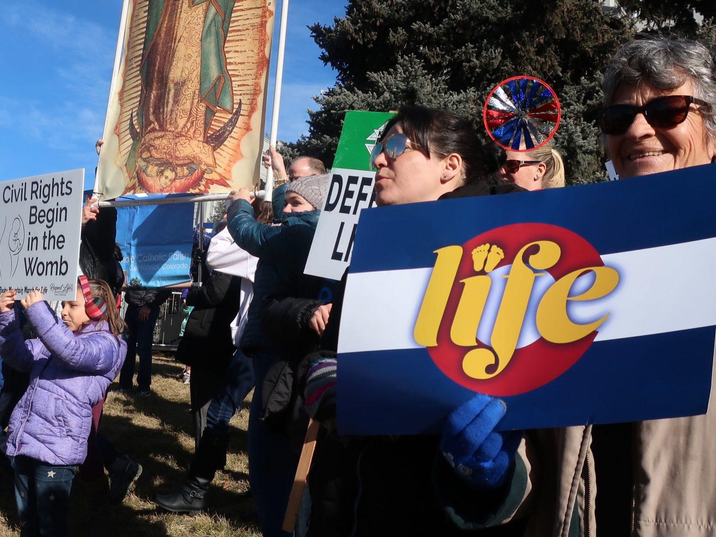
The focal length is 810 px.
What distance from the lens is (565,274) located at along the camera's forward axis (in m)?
1.52

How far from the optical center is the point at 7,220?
14.4 feet

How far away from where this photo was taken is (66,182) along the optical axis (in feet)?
13.4

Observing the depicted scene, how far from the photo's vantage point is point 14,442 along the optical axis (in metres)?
4.11

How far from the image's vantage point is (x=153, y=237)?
23.8ft

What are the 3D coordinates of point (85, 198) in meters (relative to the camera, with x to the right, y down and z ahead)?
(-2.20, -0.57, 6.36)

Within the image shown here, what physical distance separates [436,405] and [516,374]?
16 cm

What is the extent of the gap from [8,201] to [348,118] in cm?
199

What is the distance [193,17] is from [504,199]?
4.63m

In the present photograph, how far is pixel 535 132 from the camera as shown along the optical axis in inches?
169

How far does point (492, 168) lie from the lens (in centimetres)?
249

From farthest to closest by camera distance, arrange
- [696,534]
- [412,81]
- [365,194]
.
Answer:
[412,81] → [365,194] → [696,534]

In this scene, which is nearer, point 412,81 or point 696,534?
point 696,534

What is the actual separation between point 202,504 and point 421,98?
29.9ft

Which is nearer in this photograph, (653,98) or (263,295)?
(653,98)

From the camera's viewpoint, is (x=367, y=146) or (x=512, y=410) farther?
(x=367, y=146)

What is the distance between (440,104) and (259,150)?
8.54 meters

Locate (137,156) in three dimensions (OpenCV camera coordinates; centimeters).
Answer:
(-159, -81, 570)

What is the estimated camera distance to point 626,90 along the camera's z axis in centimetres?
184

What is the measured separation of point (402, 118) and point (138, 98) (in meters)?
4.05

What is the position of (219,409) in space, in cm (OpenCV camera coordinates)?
(-101, 102, 584)

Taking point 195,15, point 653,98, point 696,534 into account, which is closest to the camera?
point 696,534

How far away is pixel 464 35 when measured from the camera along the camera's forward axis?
47.1 feet
